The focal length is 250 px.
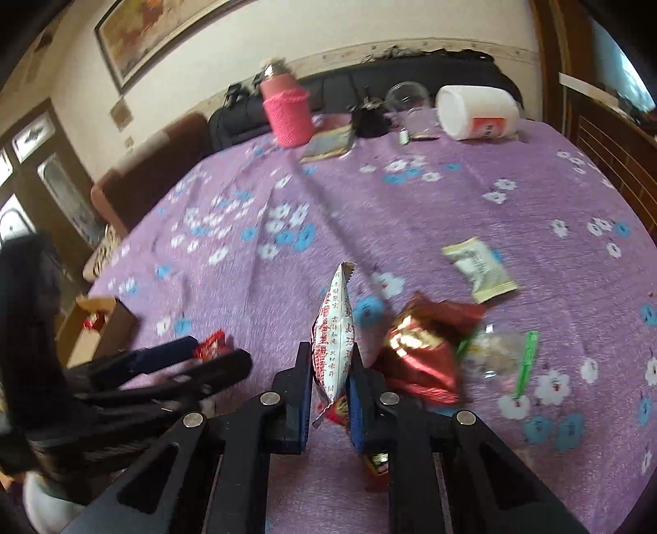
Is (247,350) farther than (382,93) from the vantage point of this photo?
No

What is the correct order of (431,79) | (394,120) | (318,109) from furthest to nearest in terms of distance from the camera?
1. (318,109)
2. (431,79)
3. (394,120)

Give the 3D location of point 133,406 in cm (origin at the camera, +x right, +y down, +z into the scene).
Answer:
(-8.0, 5.1, 7.4)

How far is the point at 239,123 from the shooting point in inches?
47.31

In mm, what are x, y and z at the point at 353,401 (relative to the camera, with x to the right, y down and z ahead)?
(10, 40, 79)

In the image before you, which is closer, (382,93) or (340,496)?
(340,496)

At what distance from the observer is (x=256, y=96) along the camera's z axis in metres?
1.125

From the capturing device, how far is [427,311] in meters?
0.121

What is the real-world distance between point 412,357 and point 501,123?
1.125ft

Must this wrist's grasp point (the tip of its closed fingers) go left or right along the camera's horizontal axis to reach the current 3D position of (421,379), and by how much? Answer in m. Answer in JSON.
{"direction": "right", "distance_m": 0.044}

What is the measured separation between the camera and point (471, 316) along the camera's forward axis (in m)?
0.114

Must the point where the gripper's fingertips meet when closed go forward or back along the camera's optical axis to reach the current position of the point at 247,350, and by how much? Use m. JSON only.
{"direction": "forward", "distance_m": 0.040}

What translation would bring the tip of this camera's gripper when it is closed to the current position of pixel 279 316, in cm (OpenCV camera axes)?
(-3.3, -1.2, 5.1)

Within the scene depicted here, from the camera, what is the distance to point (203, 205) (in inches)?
14.50

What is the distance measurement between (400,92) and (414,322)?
38.0 cm

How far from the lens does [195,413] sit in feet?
0.214

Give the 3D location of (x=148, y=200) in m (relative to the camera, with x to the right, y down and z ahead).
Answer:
(-0.989, -0.467, 1.106)

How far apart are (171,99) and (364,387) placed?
2.213 metres

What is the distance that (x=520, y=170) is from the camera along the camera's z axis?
20.5 cm

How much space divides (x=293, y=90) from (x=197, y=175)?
0.969ft

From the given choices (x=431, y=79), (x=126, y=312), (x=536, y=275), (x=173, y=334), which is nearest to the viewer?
(x=536, y=275)

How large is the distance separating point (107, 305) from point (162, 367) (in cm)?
17.1

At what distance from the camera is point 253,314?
0.188 metres

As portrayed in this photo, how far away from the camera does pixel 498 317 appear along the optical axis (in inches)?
5.13

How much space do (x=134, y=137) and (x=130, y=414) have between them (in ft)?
8.734

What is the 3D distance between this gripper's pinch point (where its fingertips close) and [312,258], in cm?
9.4
